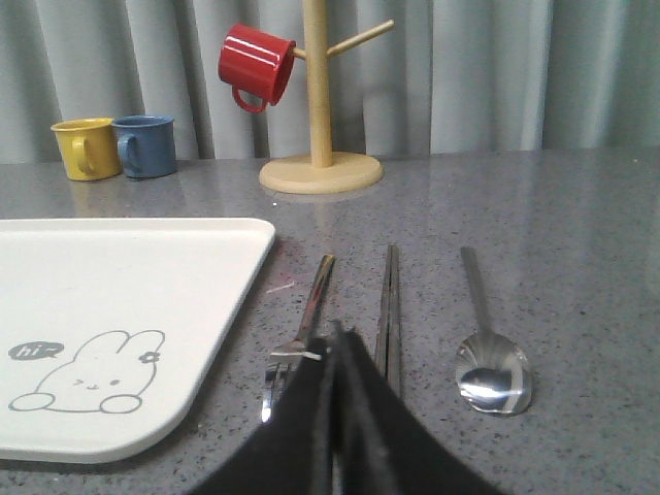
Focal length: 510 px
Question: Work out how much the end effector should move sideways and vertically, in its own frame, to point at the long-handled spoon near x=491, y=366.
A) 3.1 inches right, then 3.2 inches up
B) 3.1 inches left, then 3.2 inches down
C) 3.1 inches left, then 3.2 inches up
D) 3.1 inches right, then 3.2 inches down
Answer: D)

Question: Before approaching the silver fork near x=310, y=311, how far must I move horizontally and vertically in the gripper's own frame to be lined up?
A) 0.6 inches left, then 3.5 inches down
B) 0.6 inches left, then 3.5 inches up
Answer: A)

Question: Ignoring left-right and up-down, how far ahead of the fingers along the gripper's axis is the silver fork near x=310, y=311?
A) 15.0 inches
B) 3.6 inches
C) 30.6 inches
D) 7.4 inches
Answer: D)

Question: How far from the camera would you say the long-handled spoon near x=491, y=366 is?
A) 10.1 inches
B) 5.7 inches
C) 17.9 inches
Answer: A)

